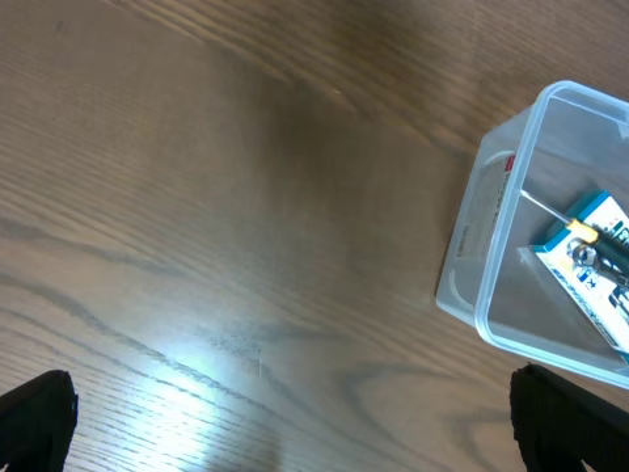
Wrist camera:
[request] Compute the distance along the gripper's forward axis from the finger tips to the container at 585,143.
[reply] Something like 12 in.
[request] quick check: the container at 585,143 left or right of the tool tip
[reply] Looks like right.
